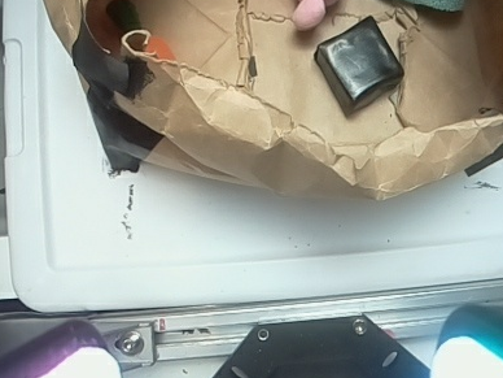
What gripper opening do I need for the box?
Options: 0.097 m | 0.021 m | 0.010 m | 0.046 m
0.046 m
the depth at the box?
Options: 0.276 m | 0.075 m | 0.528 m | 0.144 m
0.276 m
